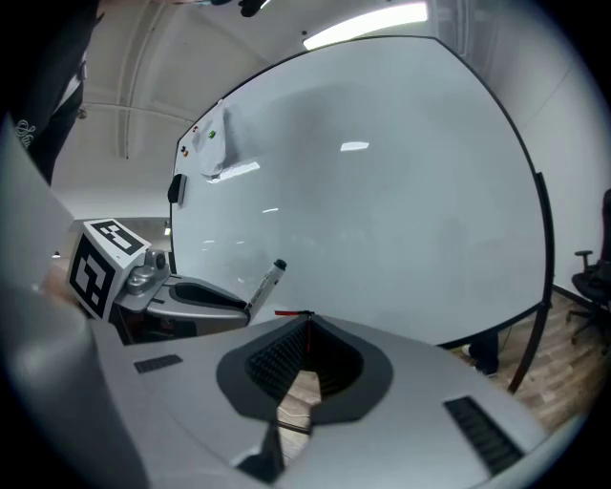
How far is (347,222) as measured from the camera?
0.253 metres

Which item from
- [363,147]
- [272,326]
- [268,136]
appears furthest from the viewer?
[268,136]

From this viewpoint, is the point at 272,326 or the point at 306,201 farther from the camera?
the point at 306,201

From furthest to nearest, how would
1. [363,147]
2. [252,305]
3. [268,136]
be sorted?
[268,136], [363,147], [252,305]

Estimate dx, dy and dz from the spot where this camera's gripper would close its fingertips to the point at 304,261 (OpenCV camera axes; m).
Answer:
(0.000, -0.019, 0.176)

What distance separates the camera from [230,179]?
0.351m

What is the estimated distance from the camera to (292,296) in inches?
11.54

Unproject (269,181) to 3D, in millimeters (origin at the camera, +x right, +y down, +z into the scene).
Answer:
(-87, -141, 307)

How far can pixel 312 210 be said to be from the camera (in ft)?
0.901

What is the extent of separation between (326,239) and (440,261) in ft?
0.698

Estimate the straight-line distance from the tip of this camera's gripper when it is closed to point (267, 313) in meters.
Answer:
0.255

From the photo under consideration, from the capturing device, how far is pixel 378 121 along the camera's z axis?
222 millimetres

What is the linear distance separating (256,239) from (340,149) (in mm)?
264

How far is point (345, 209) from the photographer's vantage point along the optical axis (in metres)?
0.254

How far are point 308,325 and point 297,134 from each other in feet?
1.187

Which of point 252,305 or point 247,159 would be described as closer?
point 252,305

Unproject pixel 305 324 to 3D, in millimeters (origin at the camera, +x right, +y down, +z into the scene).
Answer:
(-2, 57, 94)

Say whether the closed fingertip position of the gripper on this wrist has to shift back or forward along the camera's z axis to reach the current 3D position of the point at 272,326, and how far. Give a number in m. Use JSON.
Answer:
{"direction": "back", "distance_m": 0.025}

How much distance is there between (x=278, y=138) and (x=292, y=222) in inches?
8.36

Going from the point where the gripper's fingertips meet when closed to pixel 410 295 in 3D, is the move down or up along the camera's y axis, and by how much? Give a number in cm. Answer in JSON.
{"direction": "down", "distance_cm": 3.9}

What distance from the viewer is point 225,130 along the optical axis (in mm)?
364

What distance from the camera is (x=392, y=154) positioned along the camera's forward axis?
0.719 feet

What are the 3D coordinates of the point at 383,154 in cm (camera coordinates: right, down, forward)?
(14.1, -16.8, 22.5)

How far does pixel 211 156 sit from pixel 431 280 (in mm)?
663

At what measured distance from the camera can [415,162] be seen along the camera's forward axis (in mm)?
206

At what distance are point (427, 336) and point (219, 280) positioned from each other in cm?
52.4

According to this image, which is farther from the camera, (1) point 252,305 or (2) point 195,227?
(2) point 195,227
